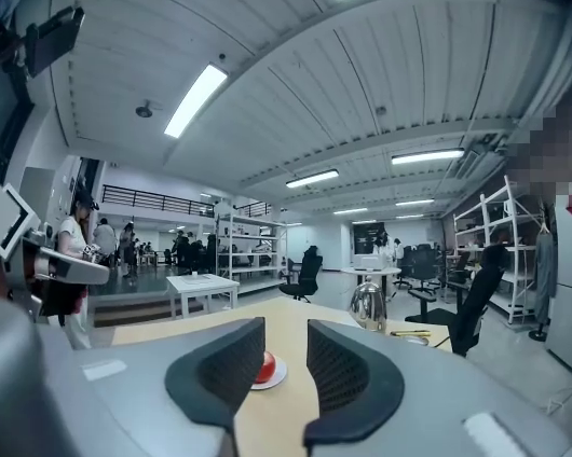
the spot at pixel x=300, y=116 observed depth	201.9 centimeters.
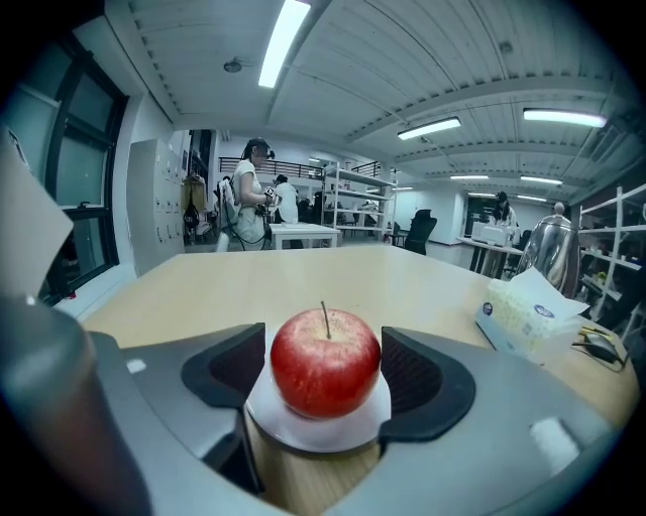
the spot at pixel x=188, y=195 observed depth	237.5 centimeters.
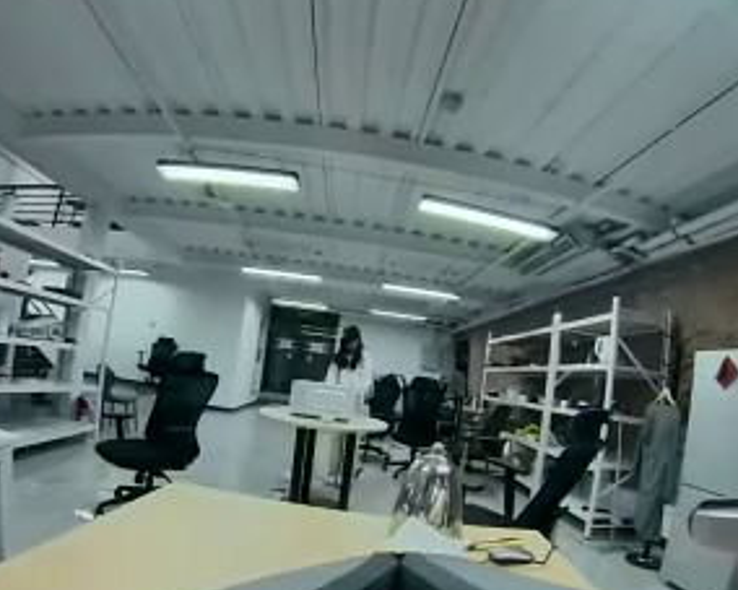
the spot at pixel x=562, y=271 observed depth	438.7 centimeters.
